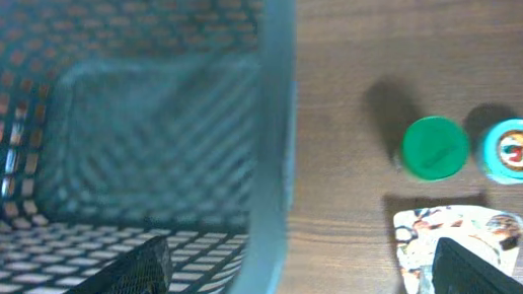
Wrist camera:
Planning a pinch grasp on the green-lidded jar: how wide is it, in m? Leave out the unit.
0.069
How far away from the viewer does the blue-lidded cup sit, in m? Leave out the unit.
0.371
What depth does the camera see the printed pouch at, in m? Leave out the unit.
0.385
I'd like to know the distance between the green-lidded jar @ (x=435, y=147) and the blue-lidded cup @ (x=519, y=150). Measure in m. Leave out the unit.
0.116
